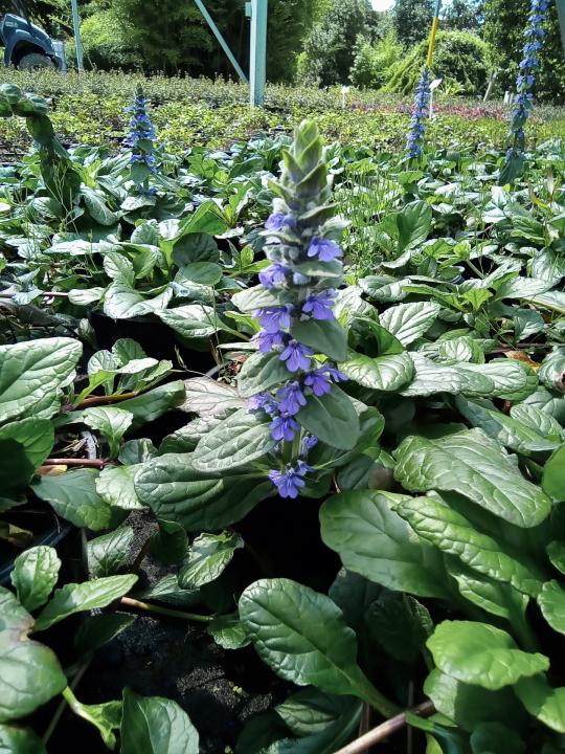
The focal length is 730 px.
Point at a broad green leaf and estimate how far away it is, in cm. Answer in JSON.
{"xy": [472, 475], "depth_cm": 26.3}
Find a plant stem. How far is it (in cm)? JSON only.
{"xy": [385, 730], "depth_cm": 24.5}
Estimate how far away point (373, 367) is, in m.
0.318
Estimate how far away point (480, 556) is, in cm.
24.2
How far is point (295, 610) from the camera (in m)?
0.258
